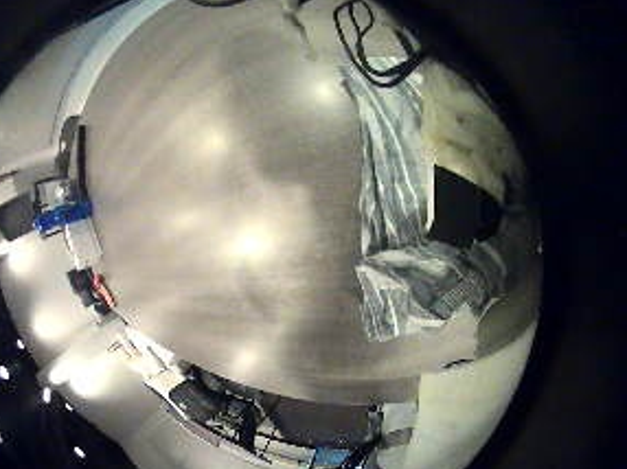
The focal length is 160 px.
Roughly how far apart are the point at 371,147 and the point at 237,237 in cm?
17.0

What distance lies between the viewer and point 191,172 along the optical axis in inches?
6.72

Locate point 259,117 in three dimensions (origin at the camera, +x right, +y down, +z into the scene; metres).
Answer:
(-0.045, -0.127, 0.152)

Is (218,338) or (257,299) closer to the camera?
(257,299)

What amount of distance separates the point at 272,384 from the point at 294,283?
0.836ft

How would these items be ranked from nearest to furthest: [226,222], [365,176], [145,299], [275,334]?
[365,176] < [226,222] < [275,334] < [145,299]

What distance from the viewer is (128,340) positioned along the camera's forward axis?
1085 mm

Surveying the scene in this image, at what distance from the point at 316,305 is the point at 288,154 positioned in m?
0.169

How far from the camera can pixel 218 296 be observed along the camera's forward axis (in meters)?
0.210

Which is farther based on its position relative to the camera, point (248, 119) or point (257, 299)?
point (257, 299)

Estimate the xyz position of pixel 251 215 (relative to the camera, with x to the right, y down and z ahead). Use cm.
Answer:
(-6.8, -2.3, 17.6)

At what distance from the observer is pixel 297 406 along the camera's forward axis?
1431mm

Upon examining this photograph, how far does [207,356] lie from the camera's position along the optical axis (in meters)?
0.259

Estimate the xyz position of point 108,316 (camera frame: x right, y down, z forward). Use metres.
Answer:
(-4.656, 1.808, 1.441)

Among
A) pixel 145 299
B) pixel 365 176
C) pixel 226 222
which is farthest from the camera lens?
pixel 145 299

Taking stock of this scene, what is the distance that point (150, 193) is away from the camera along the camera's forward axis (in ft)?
0.605

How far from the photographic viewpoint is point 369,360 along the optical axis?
0.198m

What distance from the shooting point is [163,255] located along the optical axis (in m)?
0.208

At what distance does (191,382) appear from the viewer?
24.68 inches

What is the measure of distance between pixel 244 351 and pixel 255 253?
0.202 meters

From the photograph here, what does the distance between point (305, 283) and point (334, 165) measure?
0.416 feet

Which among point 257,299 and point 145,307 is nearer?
point 257,299

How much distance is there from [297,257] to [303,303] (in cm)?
6.0
